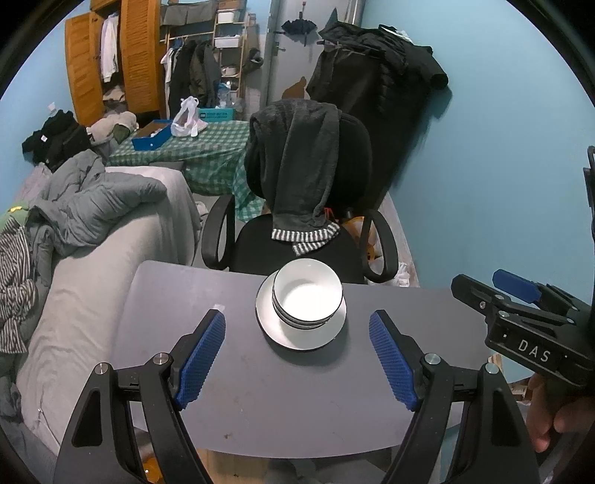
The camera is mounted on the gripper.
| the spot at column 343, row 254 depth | 0.806 metres |
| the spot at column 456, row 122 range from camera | 0.577 metres |
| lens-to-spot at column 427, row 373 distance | 0.069 metres |
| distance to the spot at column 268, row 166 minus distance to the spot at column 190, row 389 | 0.630 metres |
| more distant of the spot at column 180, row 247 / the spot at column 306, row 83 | the spot at column 306, row 83 |
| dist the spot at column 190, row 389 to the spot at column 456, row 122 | 0.965 metres |
